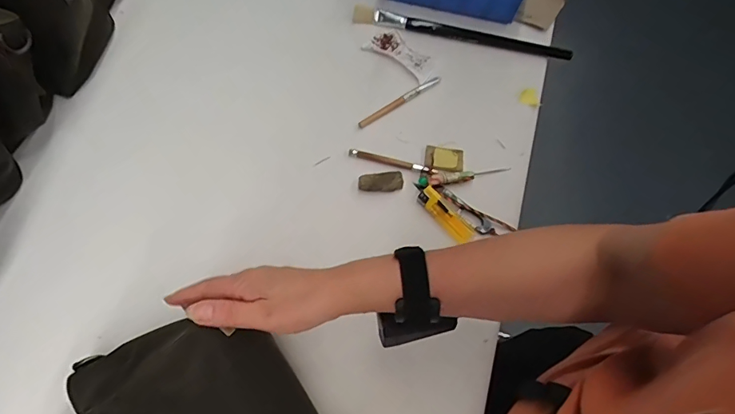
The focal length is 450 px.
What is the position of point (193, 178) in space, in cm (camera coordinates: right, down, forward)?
(-20.9, -3.4, 53.9)

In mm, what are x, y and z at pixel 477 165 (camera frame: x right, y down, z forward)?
(136, -52, 555)

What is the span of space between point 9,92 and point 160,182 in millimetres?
167

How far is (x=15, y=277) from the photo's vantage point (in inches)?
18.72

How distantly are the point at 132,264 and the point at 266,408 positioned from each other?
25.0 cm

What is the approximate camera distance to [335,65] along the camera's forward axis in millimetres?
593

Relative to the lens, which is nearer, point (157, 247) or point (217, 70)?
point (157, 247)

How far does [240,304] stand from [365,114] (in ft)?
1.009

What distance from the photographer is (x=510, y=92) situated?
0.596 metres

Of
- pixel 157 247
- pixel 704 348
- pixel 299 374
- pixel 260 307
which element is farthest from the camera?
pixel 157 247

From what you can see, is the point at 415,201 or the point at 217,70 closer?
the point at 415,201

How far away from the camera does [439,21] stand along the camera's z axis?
61.9 centimetres

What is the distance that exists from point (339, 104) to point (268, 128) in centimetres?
9.5

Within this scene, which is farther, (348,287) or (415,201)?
(415,201)

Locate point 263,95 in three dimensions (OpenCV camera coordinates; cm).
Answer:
(-13.4, -14.4, 57.7)

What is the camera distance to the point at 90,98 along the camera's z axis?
56.2 cm

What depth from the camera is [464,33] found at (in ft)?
2.020

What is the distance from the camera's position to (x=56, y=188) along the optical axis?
51.7 cm

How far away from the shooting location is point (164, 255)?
508 millimetres

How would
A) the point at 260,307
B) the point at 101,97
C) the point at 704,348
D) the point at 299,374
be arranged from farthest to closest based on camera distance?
the point at 101,97, the point at 299,374, the point at 260,307, the point at 704,348

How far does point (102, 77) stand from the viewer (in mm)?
571

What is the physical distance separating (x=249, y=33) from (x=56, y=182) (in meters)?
0.312

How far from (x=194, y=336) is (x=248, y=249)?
0.187m
